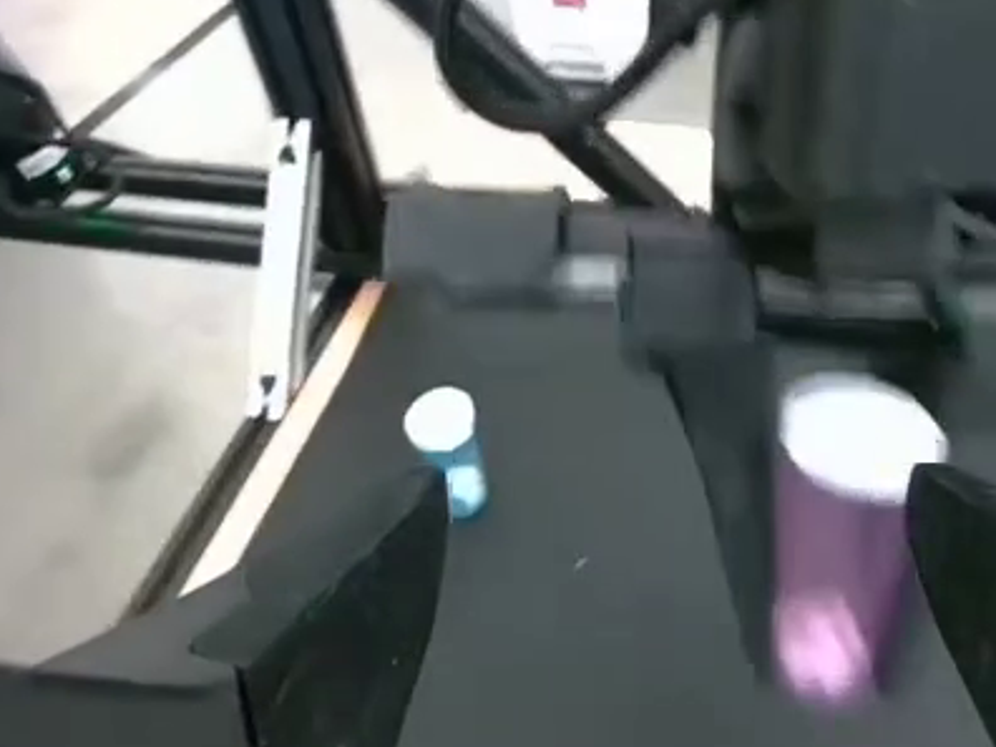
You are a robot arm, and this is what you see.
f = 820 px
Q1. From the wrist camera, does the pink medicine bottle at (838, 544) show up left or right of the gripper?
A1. Aligning the TCP with the pink medicine bottle at (838, 544) requires a shift to the right.

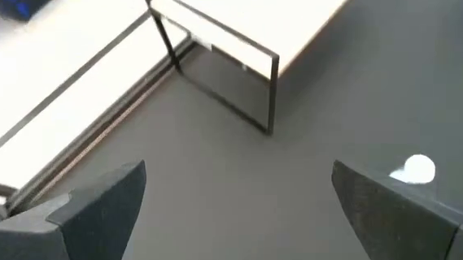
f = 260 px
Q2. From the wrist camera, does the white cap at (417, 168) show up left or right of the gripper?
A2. Aligning the TCP with the white cap at (417, 168) requires a shift to the right.

